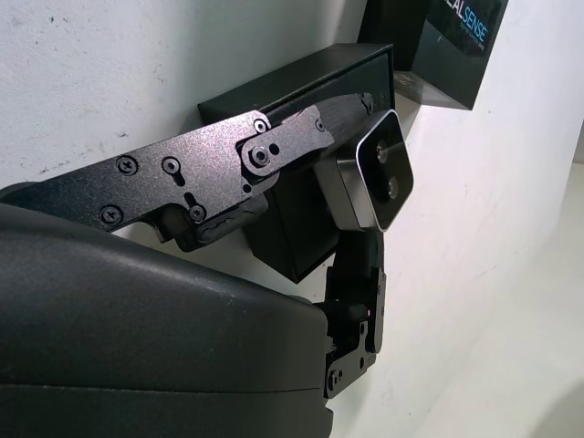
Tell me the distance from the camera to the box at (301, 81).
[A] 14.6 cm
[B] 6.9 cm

A

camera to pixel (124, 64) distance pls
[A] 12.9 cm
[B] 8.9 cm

A

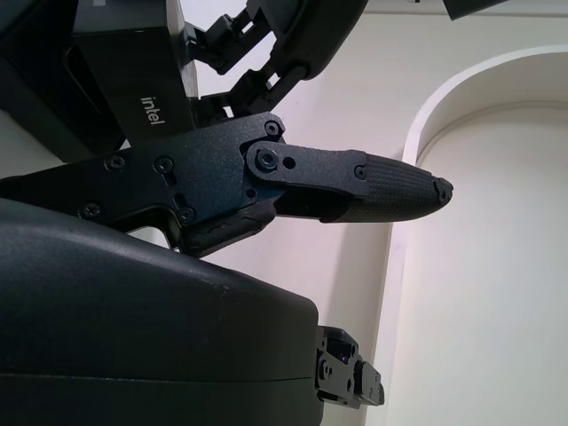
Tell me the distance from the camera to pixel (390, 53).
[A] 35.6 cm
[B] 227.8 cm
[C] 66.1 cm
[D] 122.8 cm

D

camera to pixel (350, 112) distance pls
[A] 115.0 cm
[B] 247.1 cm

A

